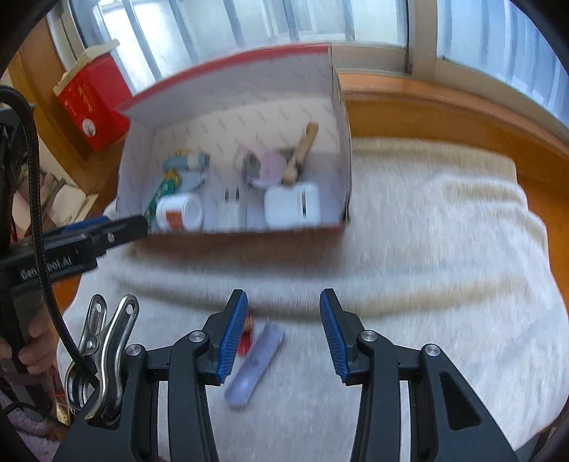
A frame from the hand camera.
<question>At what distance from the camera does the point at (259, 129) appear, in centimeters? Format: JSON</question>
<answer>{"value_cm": 23.8}</answer>
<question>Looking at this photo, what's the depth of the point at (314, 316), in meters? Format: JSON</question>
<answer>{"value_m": 0.170}</answer>
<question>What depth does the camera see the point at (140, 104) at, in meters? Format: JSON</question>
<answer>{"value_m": 0.199}</answer>
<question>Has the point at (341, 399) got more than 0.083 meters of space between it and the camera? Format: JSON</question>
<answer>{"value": true}</answer>
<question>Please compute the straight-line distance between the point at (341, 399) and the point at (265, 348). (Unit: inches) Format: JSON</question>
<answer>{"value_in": 3.0}</answer>
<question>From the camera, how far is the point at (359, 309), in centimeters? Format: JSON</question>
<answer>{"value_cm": 16.2}</answer>
